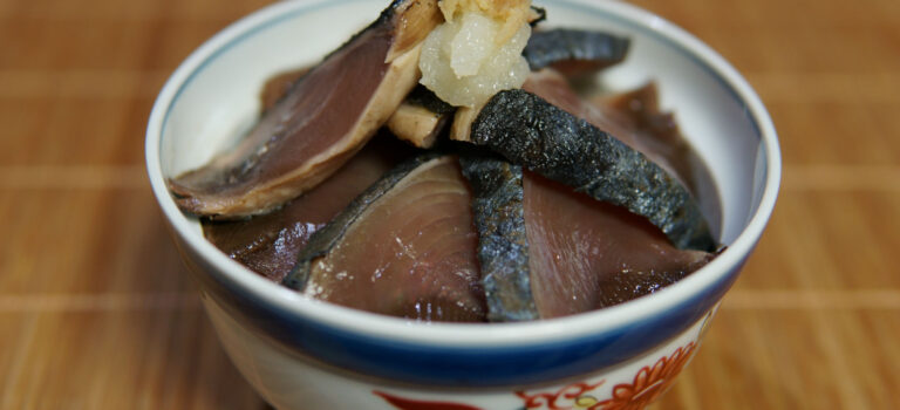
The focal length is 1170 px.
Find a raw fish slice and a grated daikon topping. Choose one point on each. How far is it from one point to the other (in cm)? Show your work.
Raw fish slice: at (588, 164), depth ≈ 22.0 cm
Grated daikon topping: at (472, 59), depth ≈ 21.5 cm
Gap in the image plane ≈ 2.9 cm
Depth gap = 22.0 − 21.5 = 0.5 cm
Straight-line distance = √(gap in the image plane² + depth gap²) = √(2.9² + 0.5²) = 2.9 cm
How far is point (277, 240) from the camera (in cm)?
23.1
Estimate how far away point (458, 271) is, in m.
0.217
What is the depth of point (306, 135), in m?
0.240
